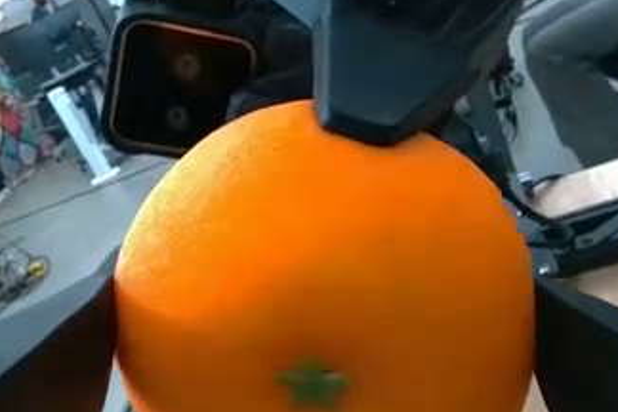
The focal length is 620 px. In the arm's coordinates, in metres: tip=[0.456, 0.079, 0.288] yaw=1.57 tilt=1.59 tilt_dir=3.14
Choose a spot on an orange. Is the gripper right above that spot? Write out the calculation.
Orange: at (325, 308)
Where the gripper would land: (333, 307)
Error right in the image ≈ 0.001 m
Error up in the image ≈ -0.018 m
Image right, in the arm's axes = (cos(yaw), sin(yaw)) = (cos(1.57), sin(1.57)) = (0.001, 1.000)
Image up, in the arm's axes = (-sin(yaw), cos(yaw)) = (-1.000, 0.001)
Move = error right × image right + error up × image up = 0.001 × (0.001, 1.000) + (-0.018) × (-1.000, 0.001) = (0.018, 0.001) m
Target = tip + move = (0.456, 0.079) + (0.018, 0.001) = (0.474, 0.080) m
Distance to move = √(0.018² + 0.001²) = 0.018 m
Lined up (within 0.02 m)? 0.018 < 0.02, so yes
